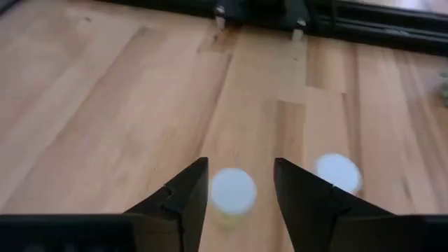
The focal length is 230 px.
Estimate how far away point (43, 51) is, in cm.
28.2
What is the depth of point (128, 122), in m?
0.226
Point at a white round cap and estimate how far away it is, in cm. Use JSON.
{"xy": [234, 187], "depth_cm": 12.9}
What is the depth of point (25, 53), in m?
0.279
